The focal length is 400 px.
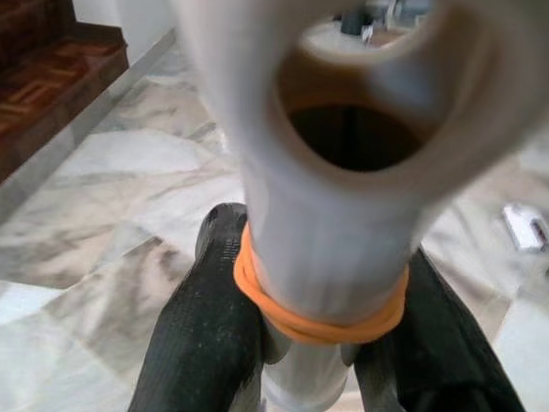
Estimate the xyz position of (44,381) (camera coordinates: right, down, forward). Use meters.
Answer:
(-0.460, 0.351, 0.807)

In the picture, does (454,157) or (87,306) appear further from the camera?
(87,306)

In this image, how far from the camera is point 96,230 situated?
110.6 cm

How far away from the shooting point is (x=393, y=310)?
63 millimetres

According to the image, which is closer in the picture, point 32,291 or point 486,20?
point 486,20

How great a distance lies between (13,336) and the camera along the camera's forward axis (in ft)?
2.867

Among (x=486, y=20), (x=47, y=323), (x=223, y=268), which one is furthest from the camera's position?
(x=47, y=323)

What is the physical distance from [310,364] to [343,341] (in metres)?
0.016

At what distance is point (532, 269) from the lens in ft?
3.460

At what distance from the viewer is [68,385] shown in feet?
2.636

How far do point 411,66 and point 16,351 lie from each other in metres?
1.026

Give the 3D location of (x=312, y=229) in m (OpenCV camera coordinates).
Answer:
(0.006, 0.003, 0.058)

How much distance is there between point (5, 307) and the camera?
36.28 inches

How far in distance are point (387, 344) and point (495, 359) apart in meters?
0.017

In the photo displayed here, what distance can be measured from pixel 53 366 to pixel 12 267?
1.038 feet

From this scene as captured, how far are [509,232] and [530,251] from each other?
0.077 meters

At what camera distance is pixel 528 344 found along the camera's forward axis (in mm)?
886

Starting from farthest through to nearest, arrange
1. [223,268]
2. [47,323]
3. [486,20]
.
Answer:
[47,323]
[223,268]
[486,20]

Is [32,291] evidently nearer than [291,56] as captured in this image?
No

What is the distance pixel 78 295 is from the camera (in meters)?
0.953

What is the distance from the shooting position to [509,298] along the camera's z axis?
97.8 cm

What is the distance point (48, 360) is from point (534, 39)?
0.997 metres

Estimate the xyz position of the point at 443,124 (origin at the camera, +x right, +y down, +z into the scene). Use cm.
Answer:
(2.4, -1.2, 5.7)
